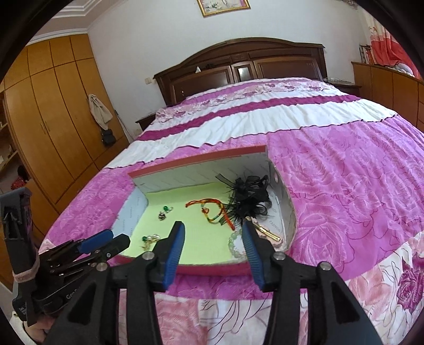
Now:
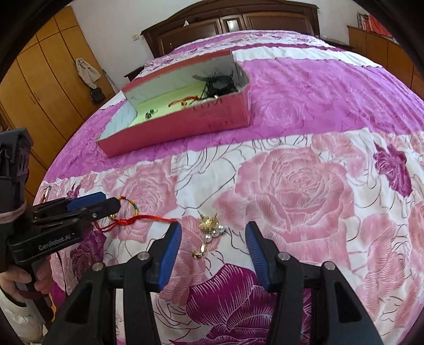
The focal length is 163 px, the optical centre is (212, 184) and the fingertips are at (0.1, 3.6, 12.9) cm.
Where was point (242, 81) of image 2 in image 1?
[276, 186]
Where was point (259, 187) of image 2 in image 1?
out of view
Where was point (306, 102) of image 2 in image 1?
[348, 227]
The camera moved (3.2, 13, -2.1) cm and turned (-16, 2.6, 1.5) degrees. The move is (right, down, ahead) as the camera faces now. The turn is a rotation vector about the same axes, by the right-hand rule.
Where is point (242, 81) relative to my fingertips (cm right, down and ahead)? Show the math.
Match in image 1: (276, 186)
Lens distortion: too large to triangulate
Depth: about 25.2 cm
Right of the camera: about 5.5 cm
Down from the camera: about -19.0 cm
Offset = (right, down, depth) - fingertips = (5.5, -19.0, 25.2) - (0.1, 3.6, 12.9) = (5.4, -22.6, 12.3) cm
Between the fingers? no
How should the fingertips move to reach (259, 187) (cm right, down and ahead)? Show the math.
Match in image 1: out of view, so can't triangulate
Depth: about 14.7 cm
Right of the camera: about 4.4 cm
Down from the camera: about 0.3 cm
Offset = (right, down, depth) - fingertips = (4.4, 0.3, 14.7) - (0.1, 3.6, 12.9) = (4.3, -3.3, 1.8) cm
Between the fingers? no
